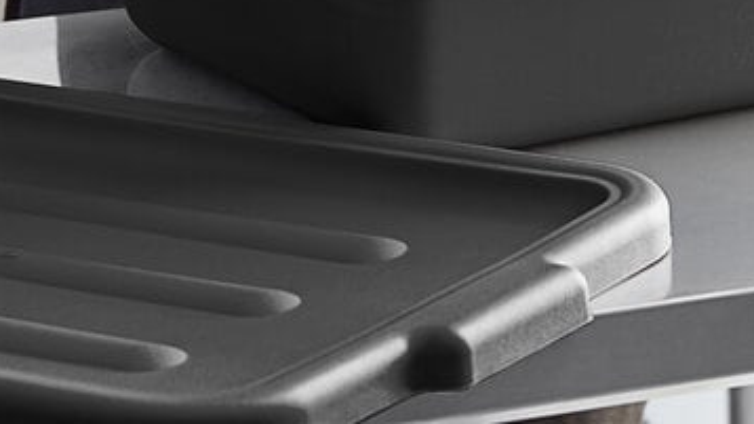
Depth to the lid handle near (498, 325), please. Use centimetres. 173.5 cm
